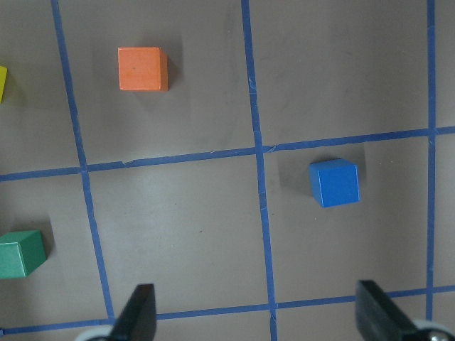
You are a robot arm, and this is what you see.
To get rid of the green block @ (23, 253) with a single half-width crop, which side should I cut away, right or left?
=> Left
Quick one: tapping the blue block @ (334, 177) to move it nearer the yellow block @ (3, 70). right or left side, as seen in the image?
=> Right
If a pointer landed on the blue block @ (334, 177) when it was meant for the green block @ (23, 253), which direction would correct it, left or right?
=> Left
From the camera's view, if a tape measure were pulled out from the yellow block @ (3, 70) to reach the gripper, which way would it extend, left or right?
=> Right
